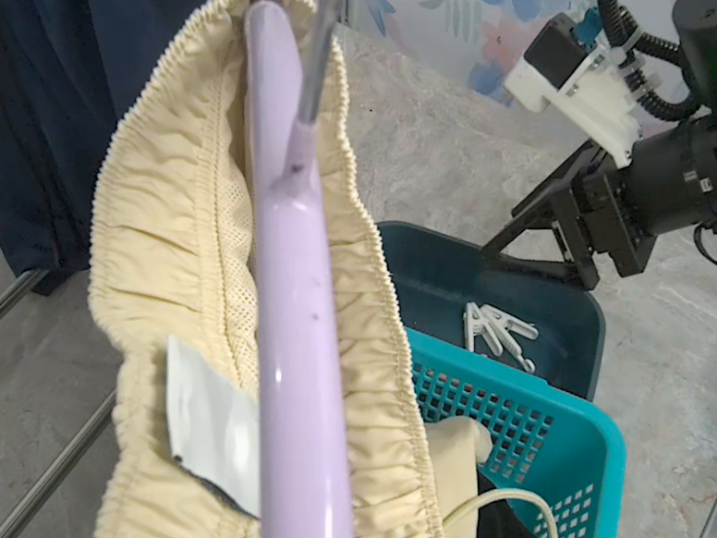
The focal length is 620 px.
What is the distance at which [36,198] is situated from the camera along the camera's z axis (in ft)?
1.80

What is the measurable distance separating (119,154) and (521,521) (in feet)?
1.37

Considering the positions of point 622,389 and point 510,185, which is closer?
point 622,389

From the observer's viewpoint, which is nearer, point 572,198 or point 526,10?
point 572,198

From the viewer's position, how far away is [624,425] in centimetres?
57.6

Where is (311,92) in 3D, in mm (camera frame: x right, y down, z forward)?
(-8, -28, 107)

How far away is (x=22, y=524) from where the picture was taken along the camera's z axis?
18.47 inches

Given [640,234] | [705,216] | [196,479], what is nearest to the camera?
[196,479]

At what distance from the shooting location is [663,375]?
2.013 ft

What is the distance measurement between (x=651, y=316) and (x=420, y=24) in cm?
52.9

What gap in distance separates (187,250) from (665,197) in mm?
310

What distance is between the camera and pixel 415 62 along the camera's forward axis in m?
0.91

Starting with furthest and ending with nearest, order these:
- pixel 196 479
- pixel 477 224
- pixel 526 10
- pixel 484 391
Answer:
pixel 526 10 > pixel 477 224 > pixel 484 391 > pixel 196 479

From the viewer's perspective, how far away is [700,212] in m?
0.37

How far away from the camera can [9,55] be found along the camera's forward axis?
43.8cm

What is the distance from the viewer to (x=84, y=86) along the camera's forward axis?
1.329 ft

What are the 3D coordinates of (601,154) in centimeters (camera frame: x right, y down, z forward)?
(15.0, -6.5, 40.0)

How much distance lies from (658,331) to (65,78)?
582 millimetres

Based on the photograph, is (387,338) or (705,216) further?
(705,216)

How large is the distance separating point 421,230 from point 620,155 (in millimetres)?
263

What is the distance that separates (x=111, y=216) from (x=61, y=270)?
51.4 cm

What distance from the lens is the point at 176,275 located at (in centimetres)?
15.4

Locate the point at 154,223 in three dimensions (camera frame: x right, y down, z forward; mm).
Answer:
(-52, -10, 155)
